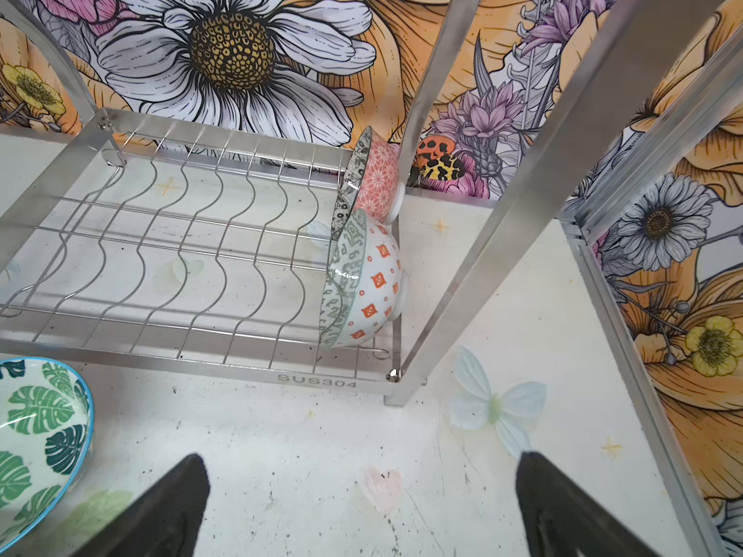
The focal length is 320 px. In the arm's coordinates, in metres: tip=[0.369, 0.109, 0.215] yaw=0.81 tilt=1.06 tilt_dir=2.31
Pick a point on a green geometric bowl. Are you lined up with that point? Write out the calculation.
Green geometric bowl: at (5, 423)
Going straight down, the gripper lands at: (327, 501)
Offset right in the image ≈ -0.256 m
Offset up in the image ≈ 0.049 m
Image right, in the arm's axes = (cos(yaw), sin(yaw)) = (cos(0.81), sin(0.81)) = (0.689, 0.724)
Image up, in the arm's axes = (-sin(yaw), cos(yaw)) = (-0.724, 0.689)
Move = offset right · image right + offset up · image up = -0.256 · (0.689, 0.724) + 0.049 · (-0.724, 0.689) = (-0.212, -0.152) m
Target = tip + move = (0.369, 0.109) + (-0.212, -0.152) = (0.157, -0.043) m
Distance to move = √((-0.212)² + (-0.152)²) = 0.261 m
Lined up (within 0.02 m)? 0.261 ≥ 0.02, so no
